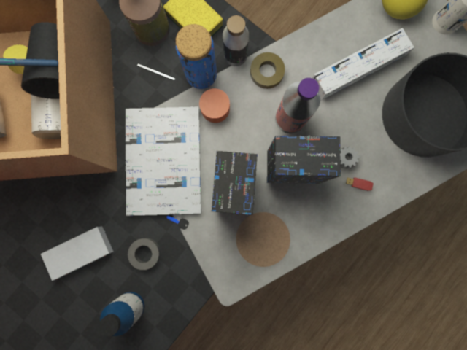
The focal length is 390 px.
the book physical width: 14 centimeters
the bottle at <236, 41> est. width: 4 centimeters
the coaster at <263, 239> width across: 10 centimeters
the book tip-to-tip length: 20 centimeters
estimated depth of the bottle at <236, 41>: 66 centimeters
